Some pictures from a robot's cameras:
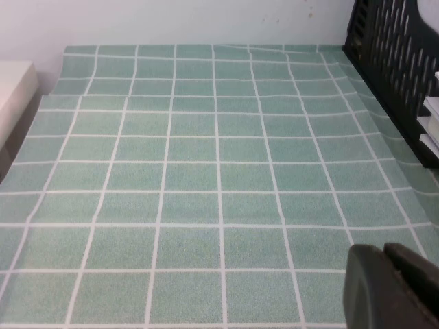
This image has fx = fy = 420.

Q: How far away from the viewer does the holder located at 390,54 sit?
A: 46.0 cm
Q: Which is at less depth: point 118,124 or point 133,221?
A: point 133,221
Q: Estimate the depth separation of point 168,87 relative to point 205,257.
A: 19.4 cm
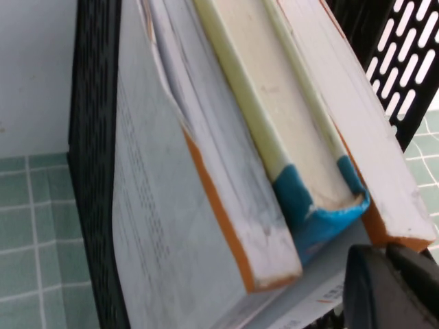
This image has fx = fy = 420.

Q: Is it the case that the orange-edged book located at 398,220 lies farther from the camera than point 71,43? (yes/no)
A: no
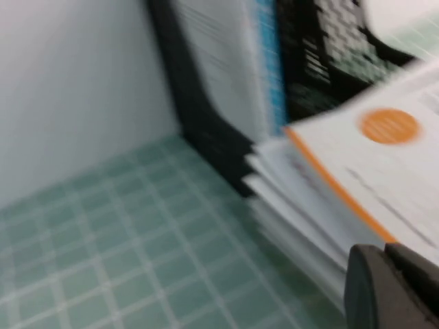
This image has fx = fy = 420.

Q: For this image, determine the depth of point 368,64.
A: 53.4 cm
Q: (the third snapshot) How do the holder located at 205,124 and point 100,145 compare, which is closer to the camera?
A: the holder located at 205,124
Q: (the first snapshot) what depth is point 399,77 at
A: 44.2 cm
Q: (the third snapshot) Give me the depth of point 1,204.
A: 58.0 cm
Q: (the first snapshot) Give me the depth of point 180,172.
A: 38.2 cm
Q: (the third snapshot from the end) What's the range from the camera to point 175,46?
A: 57.9 cm
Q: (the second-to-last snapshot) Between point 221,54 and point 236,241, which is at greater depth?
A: point 221,54
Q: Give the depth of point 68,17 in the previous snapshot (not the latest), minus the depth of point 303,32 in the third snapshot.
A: -25.9 cm
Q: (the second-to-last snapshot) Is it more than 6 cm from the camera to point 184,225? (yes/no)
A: yes
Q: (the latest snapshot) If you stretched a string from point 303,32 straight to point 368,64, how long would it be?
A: 9.6 cm
